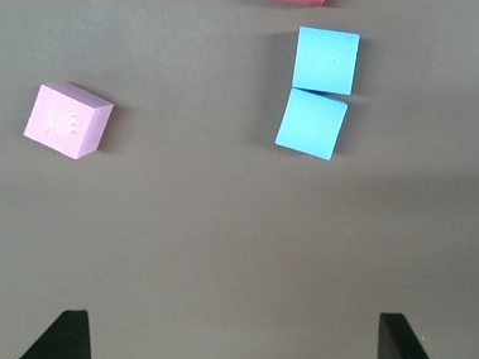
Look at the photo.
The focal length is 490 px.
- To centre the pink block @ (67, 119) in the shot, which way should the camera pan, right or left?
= left
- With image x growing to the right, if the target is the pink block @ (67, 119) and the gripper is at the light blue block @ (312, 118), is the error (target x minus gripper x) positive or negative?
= negative
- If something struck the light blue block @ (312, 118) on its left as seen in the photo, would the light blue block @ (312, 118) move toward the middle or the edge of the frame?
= the edge
